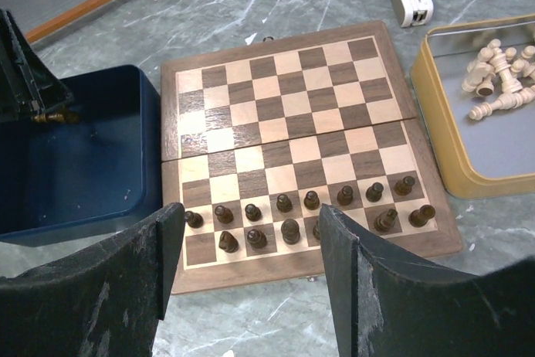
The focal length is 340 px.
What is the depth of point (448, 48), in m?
0.398
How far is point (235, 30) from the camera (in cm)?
47.1
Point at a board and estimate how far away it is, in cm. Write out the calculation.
Location: (290, 111)
Edge pixels: (162, 176), (422, 136)
Size in the image = sqrt((422 - 162)^2 + (176 - 136)^2) = 263 px
Real size ≈ 28.5 cm
Distance = focal length * real size / size in the image = 340 * 28.5 / 263 = 36.8 cm
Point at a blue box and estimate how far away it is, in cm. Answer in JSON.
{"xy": [72, 186], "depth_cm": 40.9}
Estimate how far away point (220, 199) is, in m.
0.356
